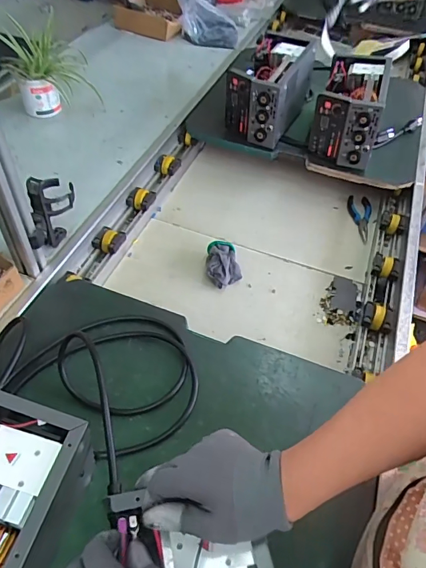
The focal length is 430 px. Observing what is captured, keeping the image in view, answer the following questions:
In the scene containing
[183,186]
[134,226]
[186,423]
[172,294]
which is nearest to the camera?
[186,423]

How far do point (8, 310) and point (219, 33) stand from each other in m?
1.207

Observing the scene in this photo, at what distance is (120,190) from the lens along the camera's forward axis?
0.968 meters

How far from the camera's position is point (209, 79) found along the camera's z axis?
1308 mm

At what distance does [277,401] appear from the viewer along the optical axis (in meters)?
0.646

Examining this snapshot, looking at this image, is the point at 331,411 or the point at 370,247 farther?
the point at 370,247

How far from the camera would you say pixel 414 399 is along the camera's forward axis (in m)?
0.327

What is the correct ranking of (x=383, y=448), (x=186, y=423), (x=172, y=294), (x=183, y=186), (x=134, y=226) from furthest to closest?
(x=183, y=186)
(x=134, y=226)
(x=172, y=294)
(x=186, y=423)
(x=383, y=448)

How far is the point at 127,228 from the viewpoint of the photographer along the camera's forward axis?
954 millimetres

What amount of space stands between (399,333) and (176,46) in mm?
1167

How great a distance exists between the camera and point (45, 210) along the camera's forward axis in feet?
2.441

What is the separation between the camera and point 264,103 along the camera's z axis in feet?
3.212

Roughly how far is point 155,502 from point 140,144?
86.9 cm

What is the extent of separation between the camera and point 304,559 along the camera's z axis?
1.632ft

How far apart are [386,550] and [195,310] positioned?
0.542 meters

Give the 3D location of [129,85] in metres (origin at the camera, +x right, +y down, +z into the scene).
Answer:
(-0.225, -0.535, 1.162)

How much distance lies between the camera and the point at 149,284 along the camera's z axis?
0.853 metres

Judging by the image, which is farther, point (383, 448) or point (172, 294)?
point (172, 294)

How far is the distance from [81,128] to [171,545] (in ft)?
3.334

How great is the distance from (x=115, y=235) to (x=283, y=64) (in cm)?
58.4

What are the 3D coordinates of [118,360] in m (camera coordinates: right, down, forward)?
(-0.145, 0.118, 0.658)

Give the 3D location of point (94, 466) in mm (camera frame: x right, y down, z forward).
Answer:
(-156, 241, 560)

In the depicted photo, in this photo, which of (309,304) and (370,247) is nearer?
(309,304)
